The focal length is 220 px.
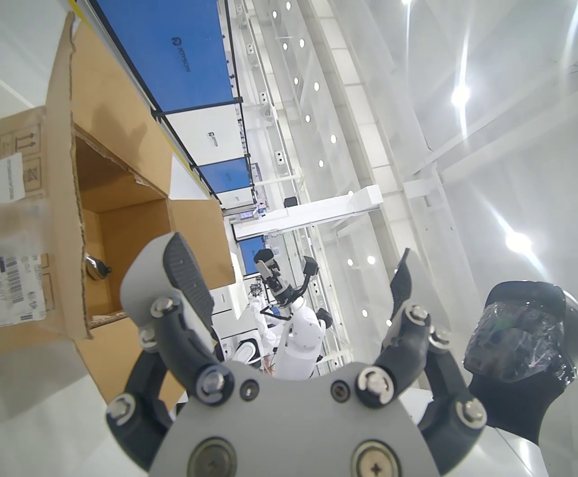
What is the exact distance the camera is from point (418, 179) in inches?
189.26

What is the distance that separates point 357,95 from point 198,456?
21.491 ft

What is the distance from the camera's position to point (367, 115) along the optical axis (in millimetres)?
5237

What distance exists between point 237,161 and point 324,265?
4631 millimetres

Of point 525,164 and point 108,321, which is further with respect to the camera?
point 525,164

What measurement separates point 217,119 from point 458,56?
4.078 meters

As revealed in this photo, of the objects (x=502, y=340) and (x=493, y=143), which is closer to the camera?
(x=502, y=340)

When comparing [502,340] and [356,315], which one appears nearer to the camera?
[502,340]

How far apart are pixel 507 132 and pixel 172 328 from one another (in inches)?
194.01

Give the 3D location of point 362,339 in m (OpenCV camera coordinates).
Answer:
(2.152, 3.209, 6.730)

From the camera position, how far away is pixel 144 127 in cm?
36.5

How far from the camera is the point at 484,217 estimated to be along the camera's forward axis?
12.565ft

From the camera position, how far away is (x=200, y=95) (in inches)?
98.08

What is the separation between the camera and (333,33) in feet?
17.561

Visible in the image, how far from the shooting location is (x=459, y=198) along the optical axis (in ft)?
13.644

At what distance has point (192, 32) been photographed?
1.830 m

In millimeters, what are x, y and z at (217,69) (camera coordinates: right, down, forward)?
(-832, -1815, 2235)

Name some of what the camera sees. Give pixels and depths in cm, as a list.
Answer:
- box (113,180): 35.9 cm
